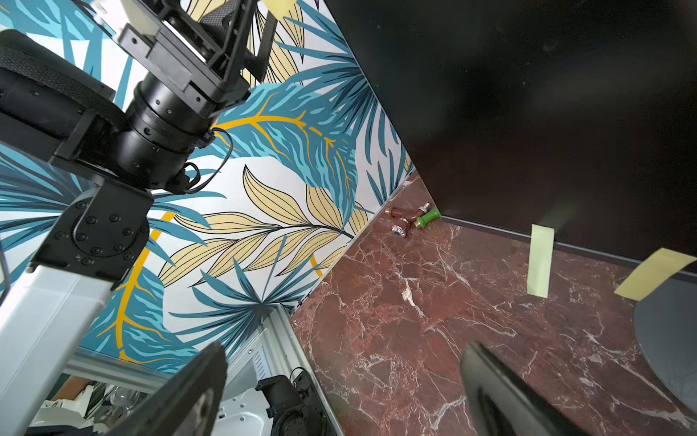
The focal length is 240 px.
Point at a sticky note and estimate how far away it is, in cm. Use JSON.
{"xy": [543, 233], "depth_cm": 26.6}
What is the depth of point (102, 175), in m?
0.200
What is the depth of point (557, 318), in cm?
37.2
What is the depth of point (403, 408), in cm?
41.1
